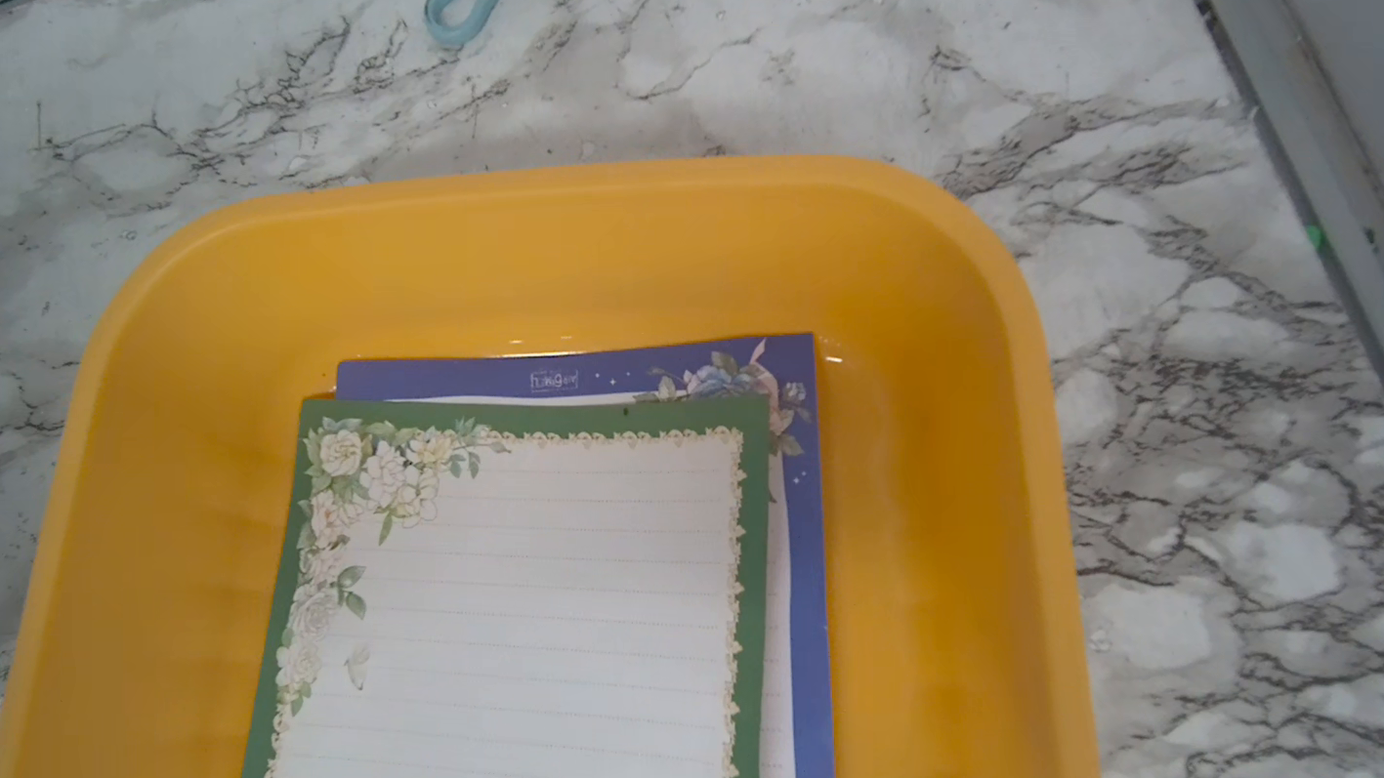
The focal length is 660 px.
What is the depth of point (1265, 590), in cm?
19.1
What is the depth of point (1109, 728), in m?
0.190
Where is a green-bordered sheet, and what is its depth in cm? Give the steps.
Pixel: (520, 675)
Edge pixels: (249, 729), (758, 739)
Size in pixels = sqrt((758 - 249)^2 + (739 - 729)^2) = 509 px
Real size: about 16.6 cm
Depth = focal length * real size / size in pixels = 660 * 16.6 / 509 = 21.5 cm
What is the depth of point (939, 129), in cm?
23.3
